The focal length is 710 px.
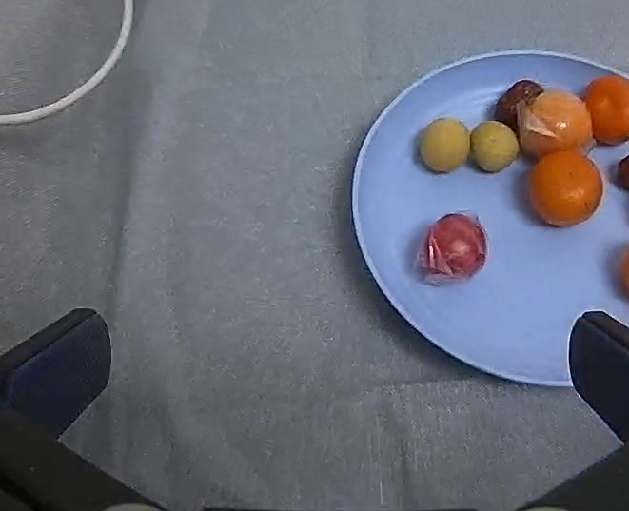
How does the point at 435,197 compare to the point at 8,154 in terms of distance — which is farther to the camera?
the point at 435,197

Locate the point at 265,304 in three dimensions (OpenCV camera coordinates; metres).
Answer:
(-0.024, 0.025, 0.349)

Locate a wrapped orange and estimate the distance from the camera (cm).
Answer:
(556,120), 34.3 cm

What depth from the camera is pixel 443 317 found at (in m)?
0.331

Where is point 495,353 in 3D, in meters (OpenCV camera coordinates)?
(0.083, 0.047, 0.320)

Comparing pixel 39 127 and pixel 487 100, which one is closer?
pixel 39 127

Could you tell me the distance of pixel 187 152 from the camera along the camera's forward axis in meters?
0.399

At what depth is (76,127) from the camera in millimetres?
310

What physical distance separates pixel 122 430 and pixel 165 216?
0.120 m

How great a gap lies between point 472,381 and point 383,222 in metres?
0.091

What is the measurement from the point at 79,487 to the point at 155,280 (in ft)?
0.966

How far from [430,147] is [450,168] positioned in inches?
0.63

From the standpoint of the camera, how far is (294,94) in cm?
41.4

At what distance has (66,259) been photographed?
0.975 ft

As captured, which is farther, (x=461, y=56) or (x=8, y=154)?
(x=461, y=56)

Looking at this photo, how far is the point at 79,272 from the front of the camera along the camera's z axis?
305 millimetres

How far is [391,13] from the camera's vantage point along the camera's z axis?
440 mm

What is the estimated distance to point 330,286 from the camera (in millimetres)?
349
